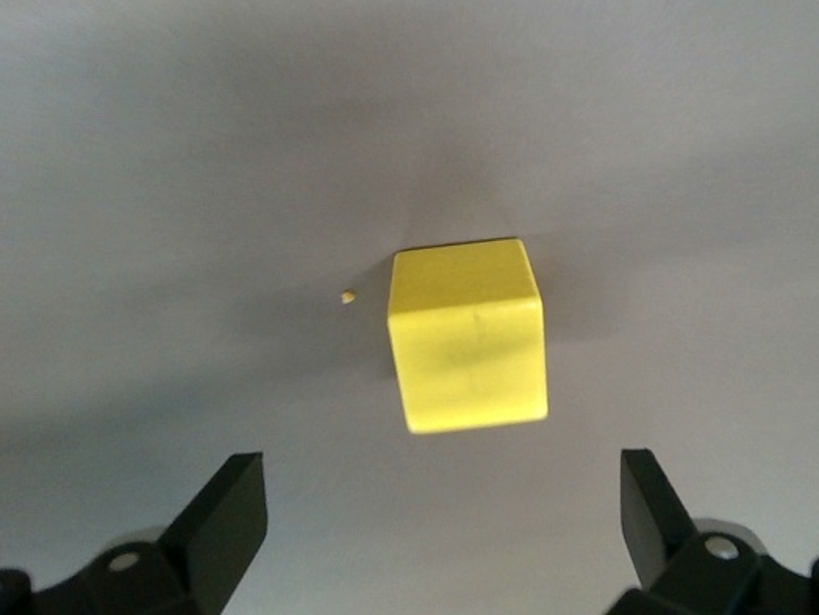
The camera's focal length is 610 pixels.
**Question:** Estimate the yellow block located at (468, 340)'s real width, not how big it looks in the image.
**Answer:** About 1.8 inches, judging by the image.

